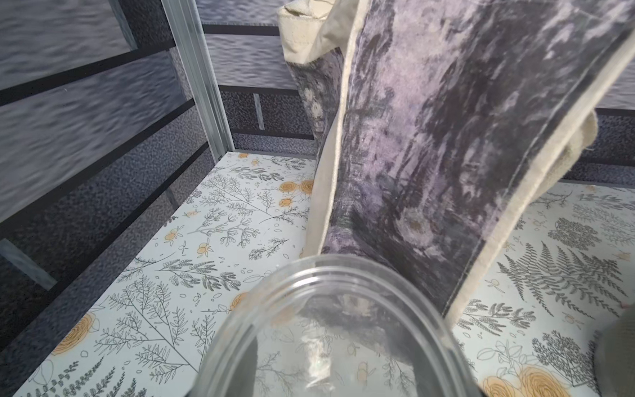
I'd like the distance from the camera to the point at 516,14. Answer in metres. 0.120 m
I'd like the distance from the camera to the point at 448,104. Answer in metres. 0.151 m
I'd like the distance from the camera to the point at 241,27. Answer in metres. 0.412 m
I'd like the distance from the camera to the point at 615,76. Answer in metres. 0.089 m
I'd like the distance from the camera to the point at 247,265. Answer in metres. 0.318 m
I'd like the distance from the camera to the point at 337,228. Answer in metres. 0.242 m
